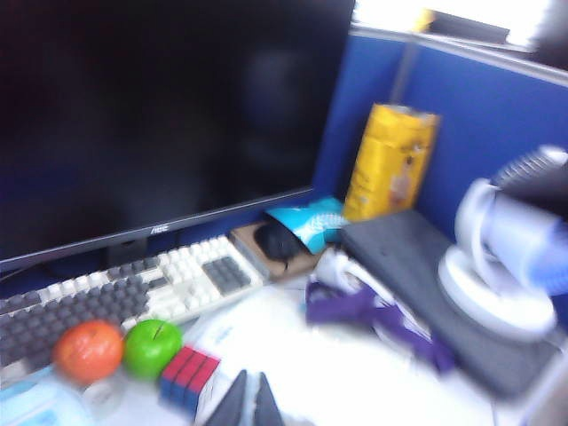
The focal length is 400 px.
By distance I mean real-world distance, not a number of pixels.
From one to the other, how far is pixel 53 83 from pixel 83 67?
3.2 cm

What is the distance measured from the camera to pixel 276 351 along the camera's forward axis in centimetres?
62.5

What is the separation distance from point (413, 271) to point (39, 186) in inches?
24.28

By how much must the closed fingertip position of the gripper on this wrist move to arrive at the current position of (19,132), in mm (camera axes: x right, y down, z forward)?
(-249, -115, 289)

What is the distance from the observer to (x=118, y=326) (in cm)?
57.4

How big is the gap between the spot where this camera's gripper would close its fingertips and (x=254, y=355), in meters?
0.546

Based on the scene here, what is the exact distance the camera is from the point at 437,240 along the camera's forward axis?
898 millimetres

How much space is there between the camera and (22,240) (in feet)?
1.451

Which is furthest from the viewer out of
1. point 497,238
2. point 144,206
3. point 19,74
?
point 497,238

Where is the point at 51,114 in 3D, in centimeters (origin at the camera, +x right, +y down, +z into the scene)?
(-23.4, -9.8, 39.4)

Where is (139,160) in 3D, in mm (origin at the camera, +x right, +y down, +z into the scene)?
(-183, -65, 487)

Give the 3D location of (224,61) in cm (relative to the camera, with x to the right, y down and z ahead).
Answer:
(-8.3, -18.7, 49.5)

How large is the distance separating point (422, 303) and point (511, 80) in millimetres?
471

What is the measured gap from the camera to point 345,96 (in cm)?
87.8

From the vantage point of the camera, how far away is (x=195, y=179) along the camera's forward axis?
56.2 centimetres

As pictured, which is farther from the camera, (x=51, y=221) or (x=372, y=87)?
(x=372, y=87)

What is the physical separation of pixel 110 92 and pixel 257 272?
458 millimetres

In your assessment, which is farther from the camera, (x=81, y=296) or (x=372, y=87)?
(x=372, y=87)

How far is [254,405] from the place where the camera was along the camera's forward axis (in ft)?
0.282

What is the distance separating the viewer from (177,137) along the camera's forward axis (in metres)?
0.505

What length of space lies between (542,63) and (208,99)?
0.813 metres

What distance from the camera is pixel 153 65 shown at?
437mm

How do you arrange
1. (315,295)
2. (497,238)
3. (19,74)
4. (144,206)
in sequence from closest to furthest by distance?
(19,74), (144,206), (497,238), (315,295)

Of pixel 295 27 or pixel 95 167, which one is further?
pixel 295 27

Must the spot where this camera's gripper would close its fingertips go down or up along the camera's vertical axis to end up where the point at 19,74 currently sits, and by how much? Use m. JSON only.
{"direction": "up", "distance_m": 0.162}

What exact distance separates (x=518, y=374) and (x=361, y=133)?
23.60 inches

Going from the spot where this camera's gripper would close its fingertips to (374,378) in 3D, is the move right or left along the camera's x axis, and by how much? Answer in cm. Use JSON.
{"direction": "right", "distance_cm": 13.6}
